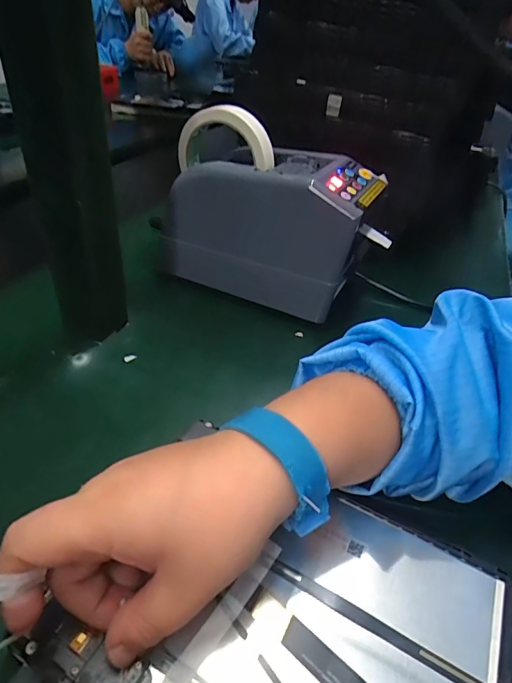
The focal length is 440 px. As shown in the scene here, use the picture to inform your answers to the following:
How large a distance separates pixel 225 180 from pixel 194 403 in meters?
0.197

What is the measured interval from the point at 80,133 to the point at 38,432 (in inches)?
8.01

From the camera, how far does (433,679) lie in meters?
0.191

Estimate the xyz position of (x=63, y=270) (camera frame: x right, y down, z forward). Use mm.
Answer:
(-152, -56, 344)

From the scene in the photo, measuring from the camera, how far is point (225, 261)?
1.412 feet

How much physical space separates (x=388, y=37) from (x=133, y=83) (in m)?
1.395

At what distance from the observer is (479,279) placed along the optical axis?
1.159 m

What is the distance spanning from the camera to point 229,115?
0.405 meters

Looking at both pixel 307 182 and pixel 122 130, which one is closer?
pixel 307 182

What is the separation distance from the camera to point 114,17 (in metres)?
1.572

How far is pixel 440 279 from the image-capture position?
1.121 m

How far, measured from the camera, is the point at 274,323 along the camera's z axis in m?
0.432

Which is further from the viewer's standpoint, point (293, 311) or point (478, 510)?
point (293, 311)

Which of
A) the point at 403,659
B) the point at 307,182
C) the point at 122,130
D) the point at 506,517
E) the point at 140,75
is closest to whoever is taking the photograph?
the point at 403,659

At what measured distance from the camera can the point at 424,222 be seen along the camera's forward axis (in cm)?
91.9

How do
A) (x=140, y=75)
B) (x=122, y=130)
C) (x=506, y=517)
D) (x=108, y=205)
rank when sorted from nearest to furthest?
(x=506, y=517) < (x=108, y=205) < (x=122, y=130) < (x=140, y=75)

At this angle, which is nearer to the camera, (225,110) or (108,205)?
(108,205)

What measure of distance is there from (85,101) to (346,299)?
1.059 feet

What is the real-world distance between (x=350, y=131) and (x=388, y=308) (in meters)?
0.213

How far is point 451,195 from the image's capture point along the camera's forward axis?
0.850m

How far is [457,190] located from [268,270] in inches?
24.05

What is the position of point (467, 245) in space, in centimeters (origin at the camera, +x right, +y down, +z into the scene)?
(49.2, -22.4, 101.4)

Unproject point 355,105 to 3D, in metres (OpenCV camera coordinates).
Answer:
(0.108, -0.257, 0.474)
